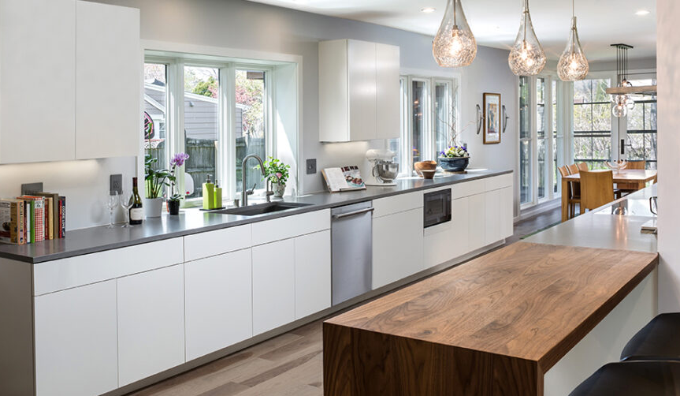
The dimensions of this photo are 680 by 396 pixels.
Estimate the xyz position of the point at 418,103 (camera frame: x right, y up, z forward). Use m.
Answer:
(0.88, 1.07, 7.46)

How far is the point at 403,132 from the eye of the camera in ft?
23.8

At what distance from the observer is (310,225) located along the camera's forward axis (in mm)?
4735

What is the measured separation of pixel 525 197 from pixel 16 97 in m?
8.40

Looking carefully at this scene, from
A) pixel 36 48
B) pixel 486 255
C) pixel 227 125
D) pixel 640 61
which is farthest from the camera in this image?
pixel 640 61

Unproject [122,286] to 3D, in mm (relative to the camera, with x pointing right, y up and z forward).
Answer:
(-1130, -461, 3432)

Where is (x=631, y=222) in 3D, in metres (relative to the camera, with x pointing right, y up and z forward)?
(1.61, -0.14, 3.65)

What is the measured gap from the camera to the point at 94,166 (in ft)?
13.0

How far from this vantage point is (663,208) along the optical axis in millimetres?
2697

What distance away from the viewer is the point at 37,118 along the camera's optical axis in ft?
11.0

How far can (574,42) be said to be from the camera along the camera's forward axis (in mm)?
4077

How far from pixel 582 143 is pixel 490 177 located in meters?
5.01

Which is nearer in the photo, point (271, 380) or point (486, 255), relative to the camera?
point (486, 255)

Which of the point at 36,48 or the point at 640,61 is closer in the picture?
the point at 36,48

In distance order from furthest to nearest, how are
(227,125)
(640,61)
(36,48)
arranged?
(640,61), (227,125), (36,48)

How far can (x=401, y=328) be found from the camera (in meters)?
1.77

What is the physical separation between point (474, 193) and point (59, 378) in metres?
4.87

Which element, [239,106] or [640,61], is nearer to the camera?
[239,106]

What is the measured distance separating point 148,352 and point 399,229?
2.75 m

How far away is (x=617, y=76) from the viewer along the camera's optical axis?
10.8m

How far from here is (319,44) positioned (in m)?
5.73

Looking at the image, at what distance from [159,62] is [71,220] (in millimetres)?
1379

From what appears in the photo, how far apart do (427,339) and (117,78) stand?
276 centimetres
